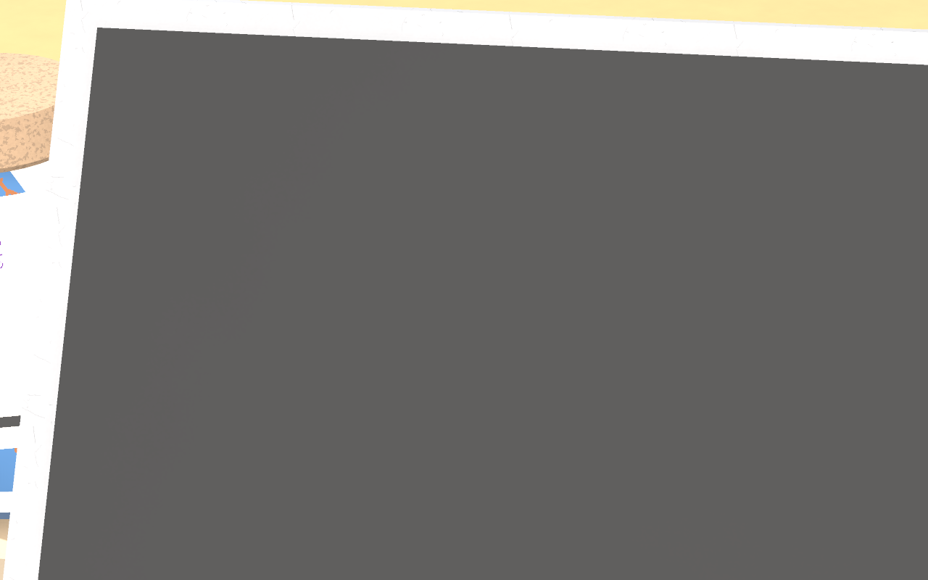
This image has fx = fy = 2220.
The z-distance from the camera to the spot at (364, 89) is 54.5 cm.
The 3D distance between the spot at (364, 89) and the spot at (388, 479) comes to 9.6 cm.
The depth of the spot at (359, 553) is 52.8 cm.
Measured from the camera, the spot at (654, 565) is 51.8 cm away.
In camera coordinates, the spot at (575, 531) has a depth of 52.2 cm.
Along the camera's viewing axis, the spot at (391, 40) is 54.6 cm out.
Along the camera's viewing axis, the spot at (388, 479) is 53.0 cm out.
